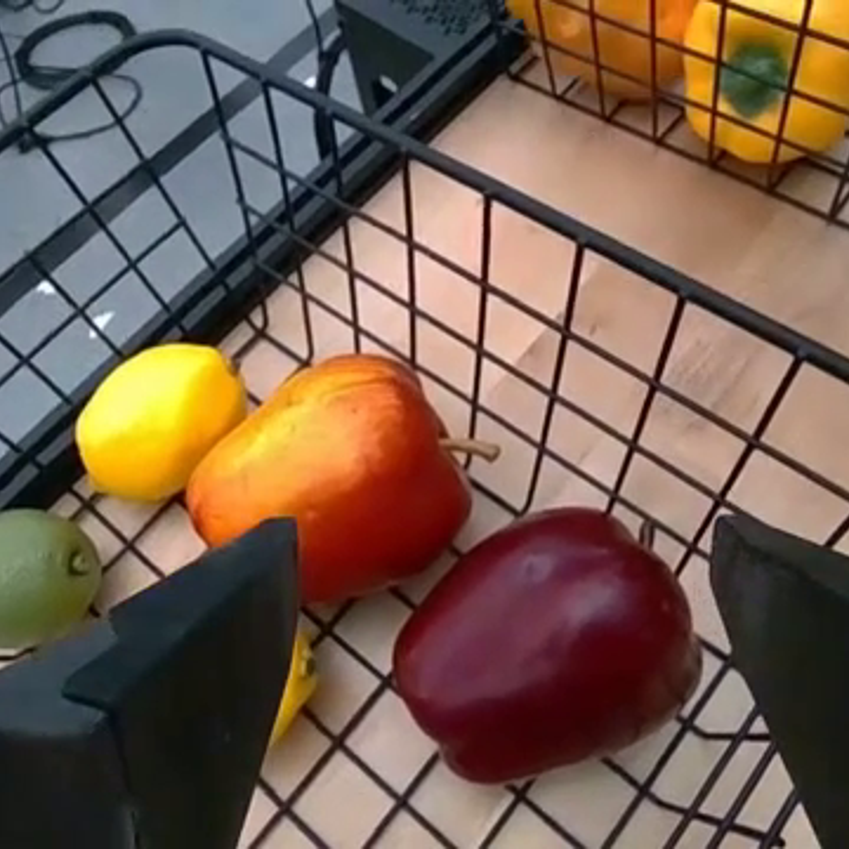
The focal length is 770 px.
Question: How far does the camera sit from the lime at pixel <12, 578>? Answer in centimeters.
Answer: I'd say 25.2 cm.

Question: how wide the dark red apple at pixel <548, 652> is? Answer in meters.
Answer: Something like 0.079 m.

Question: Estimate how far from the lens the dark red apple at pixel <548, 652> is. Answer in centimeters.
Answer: 19.6 cm from the camera.

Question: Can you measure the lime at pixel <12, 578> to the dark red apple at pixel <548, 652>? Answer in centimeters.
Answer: 17.8 cm or so.

